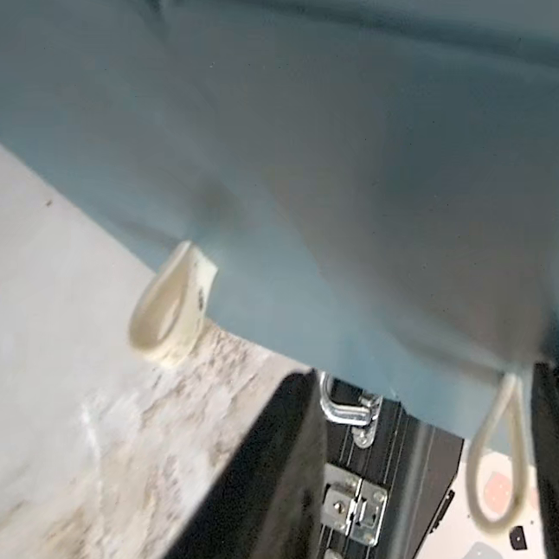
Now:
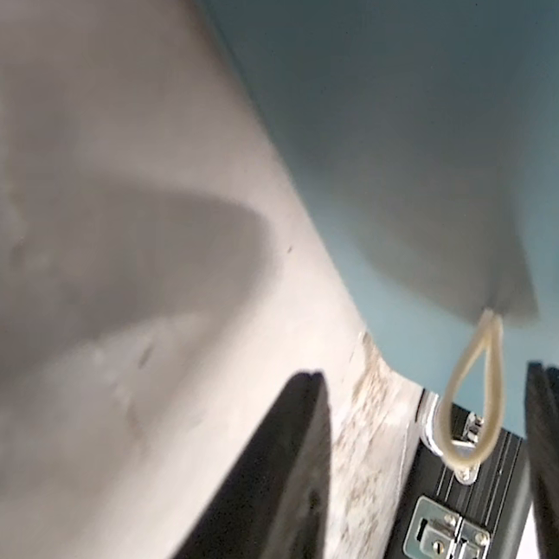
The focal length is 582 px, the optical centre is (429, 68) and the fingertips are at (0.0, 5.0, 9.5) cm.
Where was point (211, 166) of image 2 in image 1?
out of view
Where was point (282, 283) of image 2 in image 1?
[42, 229]
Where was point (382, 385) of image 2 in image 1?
[237, 347]
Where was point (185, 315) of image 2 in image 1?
out of view
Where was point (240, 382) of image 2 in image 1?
[9, 310]
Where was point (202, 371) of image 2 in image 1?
out of view
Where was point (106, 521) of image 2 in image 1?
out of view
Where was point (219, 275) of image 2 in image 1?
out of view
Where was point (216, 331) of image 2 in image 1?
out of view
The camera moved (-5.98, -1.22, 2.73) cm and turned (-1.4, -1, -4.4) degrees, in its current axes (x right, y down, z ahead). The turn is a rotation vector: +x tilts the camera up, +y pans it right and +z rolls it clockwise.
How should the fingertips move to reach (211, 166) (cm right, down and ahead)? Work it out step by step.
Same point in image 1: out of view, so can't triangulate
Depth: about 7.9 cm
Right of the camera = (x - centre x) * depth / focal length = (211 - 429) * 7.9 / 582 = -3.0 cm
Down from the camera = (y - centre y) * depth / focal length = (166 - 68) * 7.9 / 582 = 1.3 cm
Offset = (right, down, depth) - fingertips = (-3.0, 1.3, 7.9) - (0.0, 5.0, 9.5) = (-3.0, -3.7, -1.6) cm
Would closing now pinch that exact spot? no
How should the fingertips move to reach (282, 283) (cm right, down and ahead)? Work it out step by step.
Same point in image 1: (42, 229)
Lens distortion: small
With the camera's turn undone = (42, 229) rotated by (1.4, 1, 4.4) degrees = (48, 183)
Shift in x = 48 - 282 = -234 px
Pixels from centre = 48 - 429 = -381 px
Depth = (focal length * move right - pixels from centre * move ahead) / shift = (582 * (-5.98) - (-381) * 2.73) / (-234) = (-3480.36 - (-1040.13)) / (-234) = -2440.23 / (-234) = 10.4 cm
Right of the camera: about -2.6 cm
Down from the camera: about 3.6 cm
Offset = (right, down, depth) - fingertips = (-2.6, 3.6, 10.4) - (0.0, 5.0, 9.5) = (-2.6, -1.4, 0.9) cm
Would closing now pinch that exact spot? maybe
